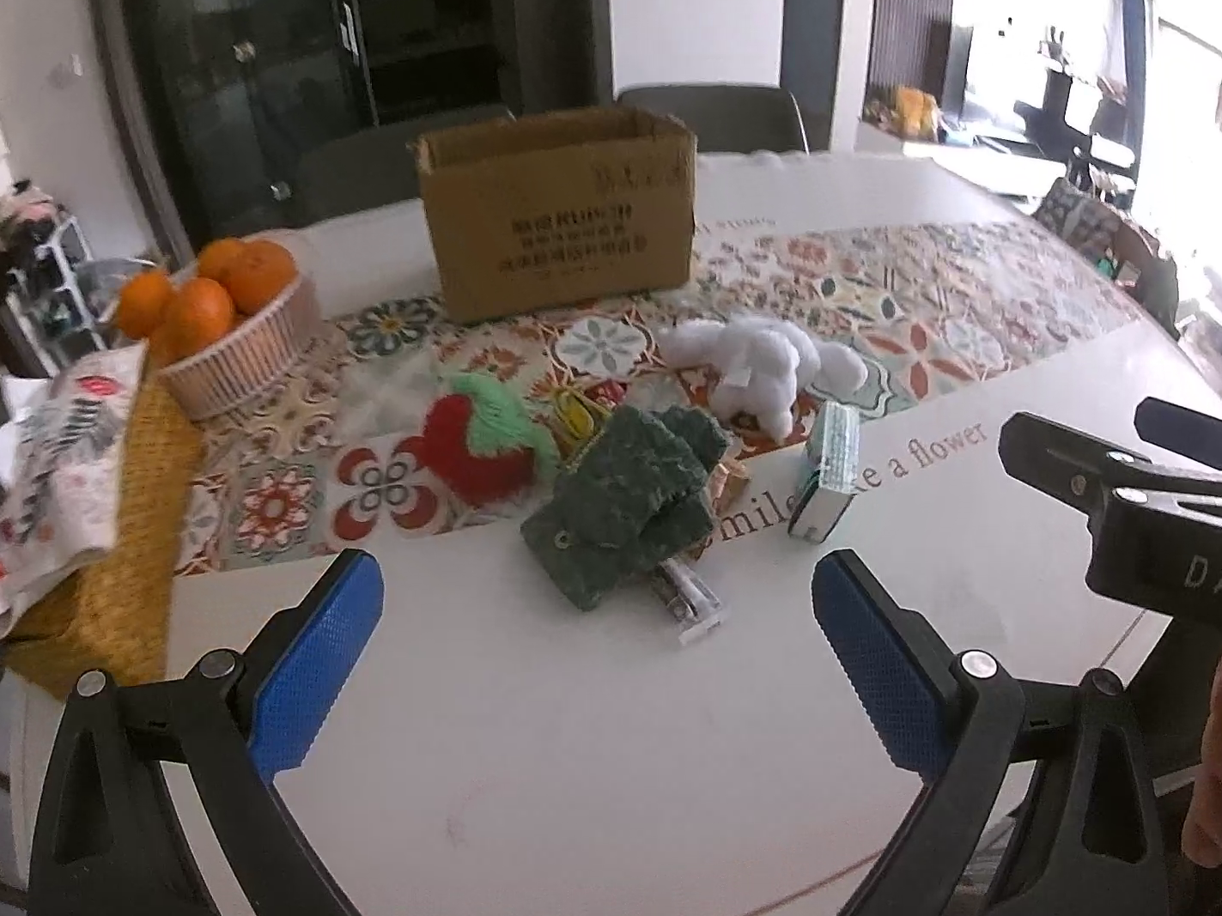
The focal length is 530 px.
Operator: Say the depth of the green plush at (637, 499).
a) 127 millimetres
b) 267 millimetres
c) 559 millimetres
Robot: b
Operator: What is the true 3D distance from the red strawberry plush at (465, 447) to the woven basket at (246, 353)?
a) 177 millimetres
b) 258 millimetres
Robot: b
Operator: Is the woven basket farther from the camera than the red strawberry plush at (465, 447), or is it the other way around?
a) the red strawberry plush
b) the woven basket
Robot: b
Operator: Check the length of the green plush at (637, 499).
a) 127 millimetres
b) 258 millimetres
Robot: a
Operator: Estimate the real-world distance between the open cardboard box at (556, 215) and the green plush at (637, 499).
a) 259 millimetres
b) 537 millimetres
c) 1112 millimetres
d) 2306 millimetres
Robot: a
